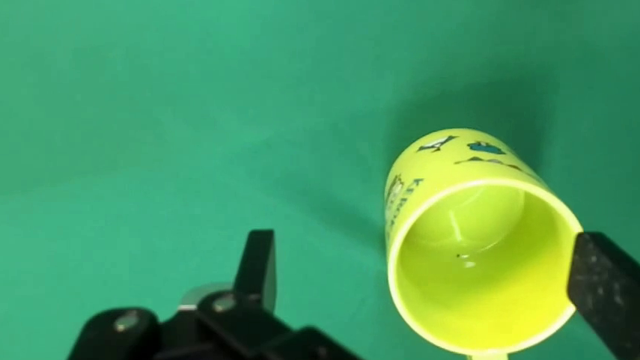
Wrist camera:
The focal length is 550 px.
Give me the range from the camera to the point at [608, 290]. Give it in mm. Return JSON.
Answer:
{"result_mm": 138}
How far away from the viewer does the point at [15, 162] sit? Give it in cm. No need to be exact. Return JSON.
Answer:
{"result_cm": 34}
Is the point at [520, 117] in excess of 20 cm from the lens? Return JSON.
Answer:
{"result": true}
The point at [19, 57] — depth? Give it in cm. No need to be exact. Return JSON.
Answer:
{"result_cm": 32}
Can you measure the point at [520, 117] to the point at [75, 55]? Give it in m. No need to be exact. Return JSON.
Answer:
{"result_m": 0.25}
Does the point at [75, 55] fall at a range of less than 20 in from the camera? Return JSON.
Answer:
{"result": true}
